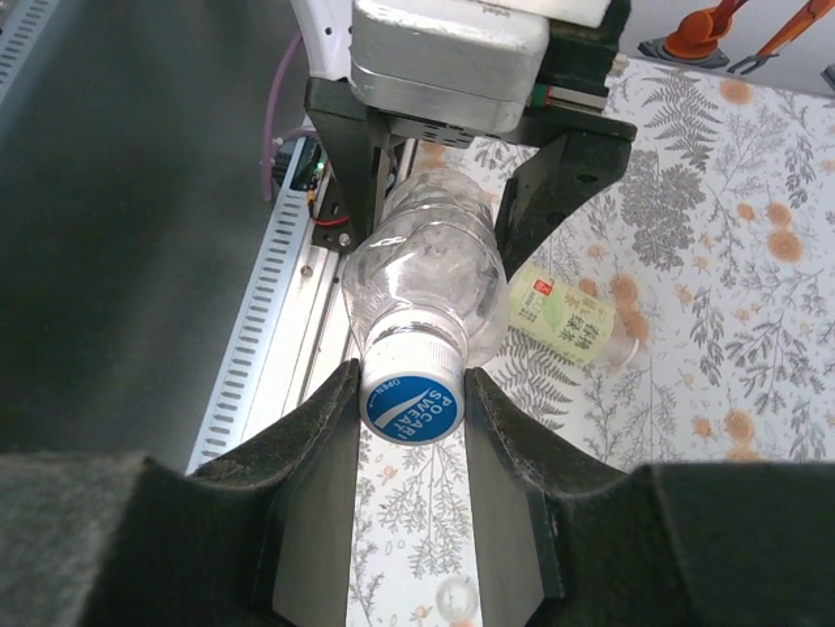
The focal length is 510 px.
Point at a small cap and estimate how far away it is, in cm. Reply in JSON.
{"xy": [457, 600], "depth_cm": 43.7}
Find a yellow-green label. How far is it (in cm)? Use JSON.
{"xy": [561, 314], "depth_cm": 47.0}
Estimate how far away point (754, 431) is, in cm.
50.1
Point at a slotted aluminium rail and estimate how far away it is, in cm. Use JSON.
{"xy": [255, 318], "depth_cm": 51.0}
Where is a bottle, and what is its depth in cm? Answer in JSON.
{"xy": [424, 281], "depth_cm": 16.9}
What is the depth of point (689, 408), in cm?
50.5
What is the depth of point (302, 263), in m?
0.532
